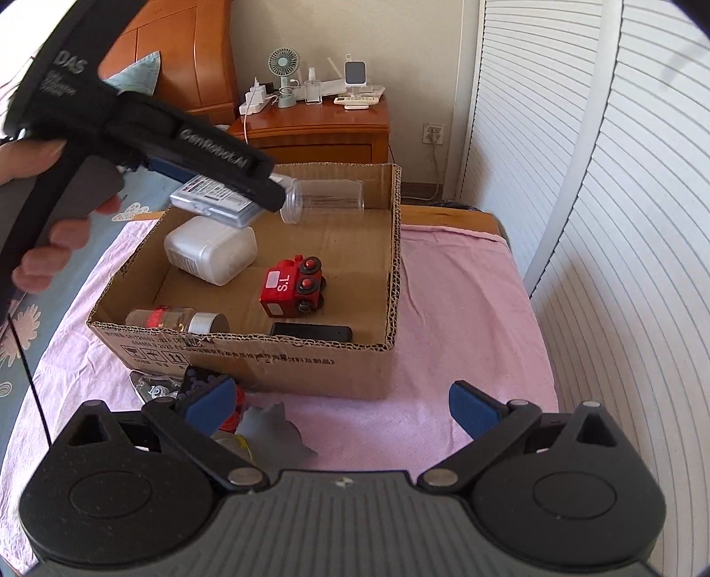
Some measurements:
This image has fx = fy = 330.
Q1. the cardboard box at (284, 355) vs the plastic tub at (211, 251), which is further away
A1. The plastic tub.

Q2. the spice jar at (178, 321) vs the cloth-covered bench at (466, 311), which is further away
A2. The cloth-covered bench.

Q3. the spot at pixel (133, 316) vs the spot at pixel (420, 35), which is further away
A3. The spot at pixel (420, 35).

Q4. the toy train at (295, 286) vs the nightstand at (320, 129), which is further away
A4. The nightstand.

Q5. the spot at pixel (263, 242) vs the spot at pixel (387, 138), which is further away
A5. The spot at pixel (387, 138).

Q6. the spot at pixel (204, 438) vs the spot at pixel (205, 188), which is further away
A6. The spot at pixel (205, 188).

